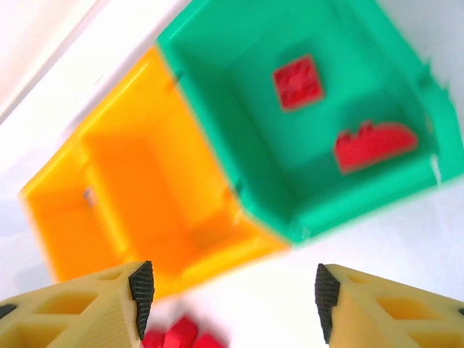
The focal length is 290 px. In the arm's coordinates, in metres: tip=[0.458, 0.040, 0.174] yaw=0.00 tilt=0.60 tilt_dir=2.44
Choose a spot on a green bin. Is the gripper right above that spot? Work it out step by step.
Green bin: at (239, 145)
Spot straight below the gripper: (311, 209)
Offset right in the image ≈ -0.051 m
Offset up in the image ≈ 0.043 m
Image right, in the arm's axes = (cos(yaw), sin(yaw)) = (cos(0.00), sin(0.00)) = (1.000, 0.000)
Image up, in the arm's axes = (-sin(yaw), cos(yaw)) = (0.000, 1.000)
Move = offset right × image right + offset up × image up = -0.051 × (1.000, 0.000) + 0.043 × (0.000, 1.000) = (-0.051, 0.043) m
New position = tip + move = (0.458, 0.040) + (-0.051, 0.043) = (0.407, 0.083) m
Length of the move = √((-0.051)² + 0.043²) = 0.067 m
Lined up (within 0.02 m)? 0.067 ≥ 0.02, so no
